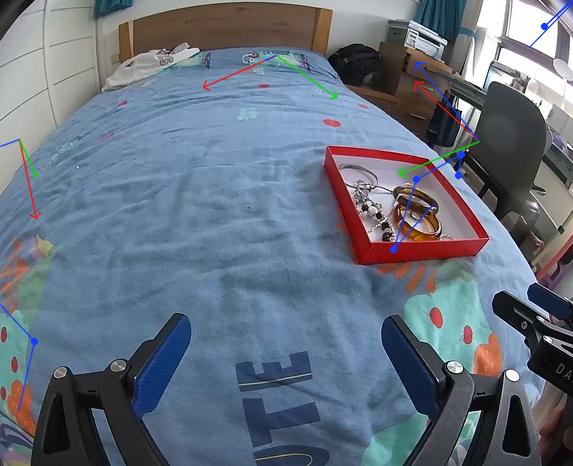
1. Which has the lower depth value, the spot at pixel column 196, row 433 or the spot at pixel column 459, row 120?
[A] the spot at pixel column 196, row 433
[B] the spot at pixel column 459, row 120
[A] the spot at pixel column 196, row 433
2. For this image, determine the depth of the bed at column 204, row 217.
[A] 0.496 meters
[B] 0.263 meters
[B] 0.263 meters
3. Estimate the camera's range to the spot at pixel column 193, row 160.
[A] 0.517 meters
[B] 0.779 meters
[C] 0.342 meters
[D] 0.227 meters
[C] 0.342 meters
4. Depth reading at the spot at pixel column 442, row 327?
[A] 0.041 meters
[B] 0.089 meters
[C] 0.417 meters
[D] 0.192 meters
[D] 0.192 meters
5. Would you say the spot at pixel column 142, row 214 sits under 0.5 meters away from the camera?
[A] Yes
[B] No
[A] Yes
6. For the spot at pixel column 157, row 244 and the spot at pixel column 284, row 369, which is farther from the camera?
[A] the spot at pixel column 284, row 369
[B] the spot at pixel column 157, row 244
[B] the spot at pixel column 157, row 244
